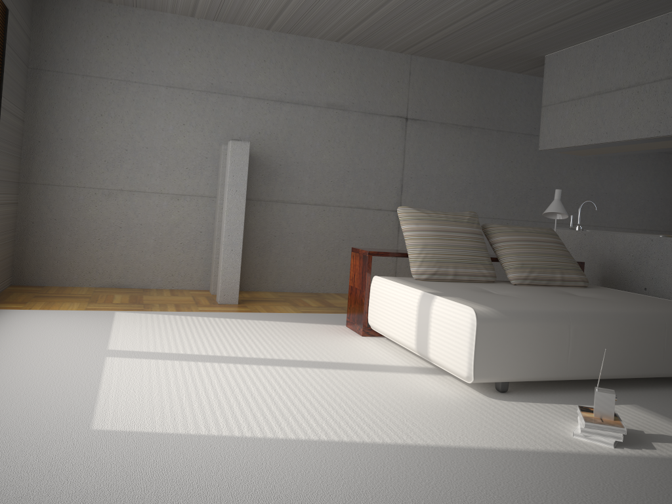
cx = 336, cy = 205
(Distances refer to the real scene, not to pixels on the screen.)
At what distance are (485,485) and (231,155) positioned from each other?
431 centimetres

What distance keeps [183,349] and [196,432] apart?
4.87 feet

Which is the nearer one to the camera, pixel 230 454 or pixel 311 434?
pixel 230 454

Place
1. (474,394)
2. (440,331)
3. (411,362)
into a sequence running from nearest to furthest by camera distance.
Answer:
(474,394) < (440,331) < (411,362)

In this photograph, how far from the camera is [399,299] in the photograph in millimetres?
4286

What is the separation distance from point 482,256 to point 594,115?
2.57 m

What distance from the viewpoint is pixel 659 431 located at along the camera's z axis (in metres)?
3.04

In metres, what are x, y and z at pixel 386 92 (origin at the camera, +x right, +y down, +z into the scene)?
(0.66, -1.46, 7.49)

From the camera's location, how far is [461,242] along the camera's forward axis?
16.0 feet

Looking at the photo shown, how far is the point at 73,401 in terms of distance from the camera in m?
2.85

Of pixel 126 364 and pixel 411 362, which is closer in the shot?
pixel 126 364

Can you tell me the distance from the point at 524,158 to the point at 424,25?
9.14 feet

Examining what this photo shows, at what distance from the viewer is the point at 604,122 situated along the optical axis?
6.19 meters

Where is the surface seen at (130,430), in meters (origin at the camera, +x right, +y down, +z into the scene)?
(-0.90, 0.99, 2.55)

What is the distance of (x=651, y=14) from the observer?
558 centimetres

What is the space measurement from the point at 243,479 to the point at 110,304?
12.2 ft

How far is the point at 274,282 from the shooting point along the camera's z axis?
705 cm

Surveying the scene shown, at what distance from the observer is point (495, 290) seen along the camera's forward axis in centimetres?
445

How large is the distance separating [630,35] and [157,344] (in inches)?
213

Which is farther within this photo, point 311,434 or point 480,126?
point 480,126

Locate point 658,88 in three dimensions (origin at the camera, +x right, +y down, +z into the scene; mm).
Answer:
(3098, -1121, 5572)

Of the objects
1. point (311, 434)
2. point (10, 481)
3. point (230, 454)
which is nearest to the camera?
point (10, 481)

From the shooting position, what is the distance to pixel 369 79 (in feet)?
24.3
